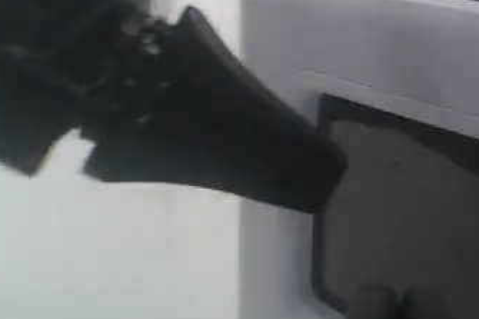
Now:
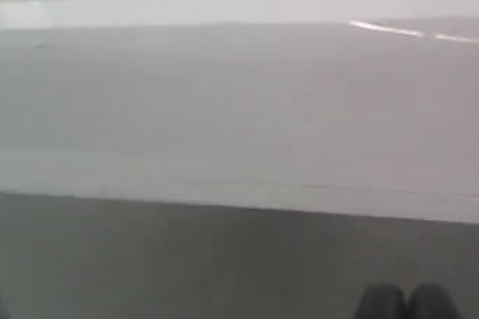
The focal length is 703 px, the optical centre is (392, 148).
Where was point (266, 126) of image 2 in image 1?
out of view
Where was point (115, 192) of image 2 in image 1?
out of view
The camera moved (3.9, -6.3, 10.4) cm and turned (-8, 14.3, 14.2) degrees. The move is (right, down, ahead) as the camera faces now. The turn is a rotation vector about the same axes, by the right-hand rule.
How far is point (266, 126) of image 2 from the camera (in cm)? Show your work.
Same point in image 1: out of view, so can't triangulate
Depth ≈ 17.5 cm
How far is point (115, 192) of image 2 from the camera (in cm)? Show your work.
Same point in image 1: out of view, so can't triangulate
Depth ≈ 20.6 cm
